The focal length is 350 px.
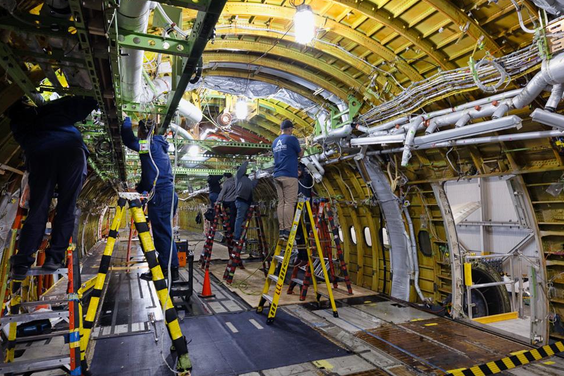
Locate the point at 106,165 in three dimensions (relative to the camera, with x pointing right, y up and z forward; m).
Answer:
(-5.16, 0.67, 10.55)

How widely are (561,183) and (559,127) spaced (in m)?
1.66

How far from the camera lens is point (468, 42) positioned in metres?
5.98

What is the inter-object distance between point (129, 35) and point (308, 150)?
676cm

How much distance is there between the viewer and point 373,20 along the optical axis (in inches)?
258

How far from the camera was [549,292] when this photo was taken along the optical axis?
235 inches

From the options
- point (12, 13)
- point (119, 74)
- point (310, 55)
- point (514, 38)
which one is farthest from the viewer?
point (310, 55)

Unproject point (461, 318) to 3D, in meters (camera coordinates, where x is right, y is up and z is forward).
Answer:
(3.65, -2.65, 7.18)

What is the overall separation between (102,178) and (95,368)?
9327 mm

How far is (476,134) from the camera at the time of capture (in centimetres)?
600

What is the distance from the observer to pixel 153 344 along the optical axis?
18.9 feet

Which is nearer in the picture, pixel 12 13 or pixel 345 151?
pixel 12 13

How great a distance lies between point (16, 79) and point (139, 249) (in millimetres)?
18218

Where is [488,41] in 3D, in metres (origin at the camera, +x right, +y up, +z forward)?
(3.25, 2.31, 5.48)

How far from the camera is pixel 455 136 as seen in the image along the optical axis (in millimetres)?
5713

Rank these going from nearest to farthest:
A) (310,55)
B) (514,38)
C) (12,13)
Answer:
(12,13)
(514,38)
(310,55)

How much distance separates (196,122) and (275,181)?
2.46 m

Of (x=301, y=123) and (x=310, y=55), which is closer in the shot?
(x=310, y=55)

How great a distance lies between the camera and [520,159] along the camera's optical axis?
6.19 m

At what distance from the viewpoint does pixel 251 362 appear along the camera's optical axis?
16.9 feet

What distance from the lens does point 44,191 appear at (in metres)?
4.04

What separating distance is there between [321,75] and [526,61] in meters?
4.80

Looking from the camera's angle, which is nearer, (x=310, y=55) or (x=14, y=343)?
(x=14, y=343)
